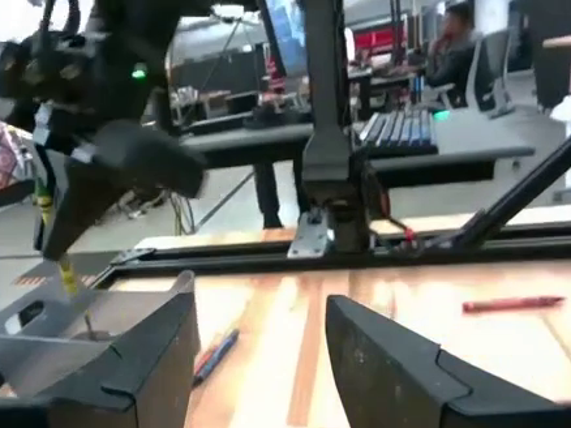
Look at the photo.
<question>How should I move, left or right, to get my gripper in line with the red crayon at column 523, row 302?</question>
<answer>I'm going with right.</answer>
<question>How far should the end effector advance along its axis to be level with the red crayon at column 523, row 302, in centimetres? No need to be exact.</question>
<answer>Close to 28 cm.</answer>
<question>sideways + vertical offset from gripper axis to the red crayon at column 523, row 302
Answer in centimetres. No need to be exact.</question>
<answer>Move the gripper 29 cm right and 15 cm down.</answer>
